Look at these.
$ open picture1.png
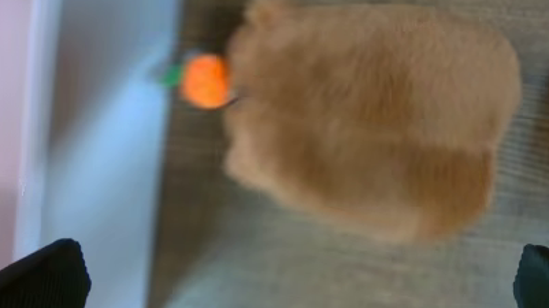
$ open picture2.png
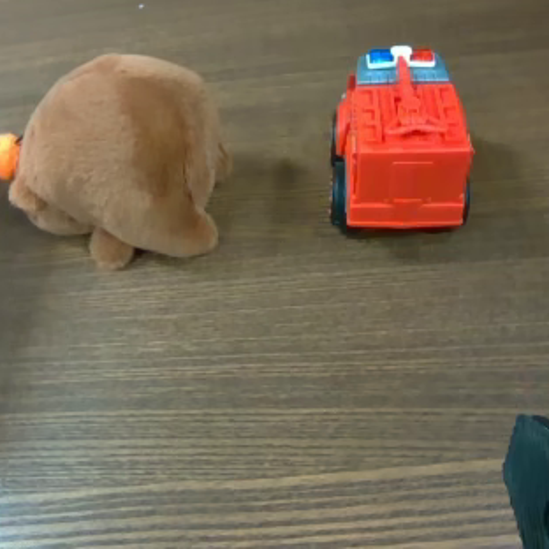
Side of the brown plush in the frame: left.
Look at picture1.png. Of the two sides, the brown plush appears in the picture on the right.
